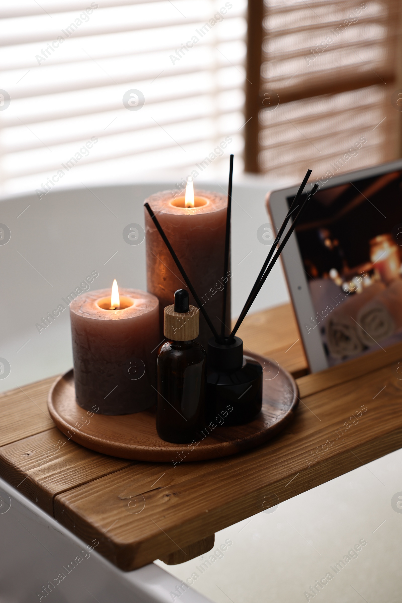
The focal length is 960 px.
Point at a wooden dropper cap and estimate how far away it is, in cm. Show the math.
Pixel: (181, 318)
Edges: (181, 289), (181, 341)
Apparent span = 341 − 289 = 52 px
Physical span ≈ 3.9 cm
Depth = focal length × physical span ÷ apparent span = 960 × 3.9 ÷ 52 = 72.0 cm
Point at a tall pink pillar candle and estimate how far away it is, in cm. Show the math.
Pixel: (191, 253)
Edges: (180, 193), (205, 348)
Apparent span = √((205 − 180)² + (348 − 193)²) = 157 px
Physical span ≈ 12.7 cm
Depth = focal length × physical span ÷ apparent span = 960 × 12.7 ÷ 157 = 77.7 cm
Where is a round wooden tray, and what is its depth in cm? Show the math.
Pixel: (145, 433)
Edges: (60, 429), (292, 416)
Apparent span = √((292 − 60)² + (429 − 416)²) = 232 px
Physical span ≈ 18.3 cm
Depth = focal length × physical span ÷ apparent span = 960 × 18.3 ÷ 232 = 75.7 cm
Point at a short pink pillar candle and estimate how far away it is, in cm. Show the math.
Pixel: (114, 350)
Edges: (108, 289), (115, 414)
Apparent span = √((115 − 108)² + (414 − 289)²) = 125 px
Physical span ≈ 10.0 cm
Depth = focal length × physical span ÷ apparent span = 960 × 10.0 ÷ 125 = 76.8 cm
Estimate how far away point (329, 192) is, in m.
0.91
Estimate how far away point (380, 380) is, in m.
0.87
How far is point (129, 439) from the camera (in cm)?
74.1
